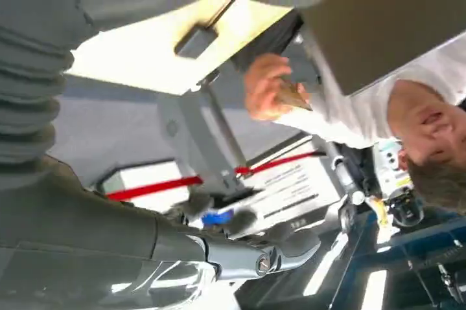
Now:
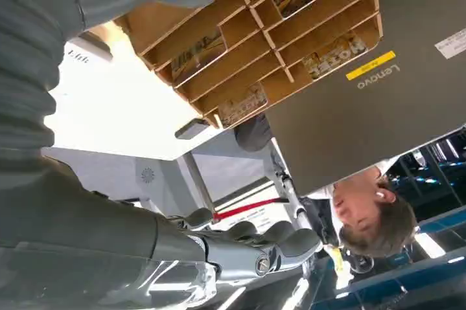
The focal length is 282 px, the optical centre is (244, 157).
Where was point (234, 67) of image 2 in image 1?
out of view
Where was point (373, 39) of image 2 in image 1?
out of view
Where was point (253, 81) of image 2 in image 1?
out of view
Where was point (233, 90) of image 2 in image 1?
out of view
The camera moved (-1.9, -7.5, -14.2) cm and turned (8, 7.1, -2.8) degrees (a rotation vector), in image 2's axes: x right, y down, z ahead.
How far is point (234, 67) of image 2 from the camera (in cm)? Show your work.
Match in image 1: out of view, so can't triangulate
Depth ≈ 28.0 cm
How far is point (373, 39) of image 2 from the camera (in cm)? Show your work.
Match in image 1: out of view, so can't triangulate
Depth ≈ 28.2 cm
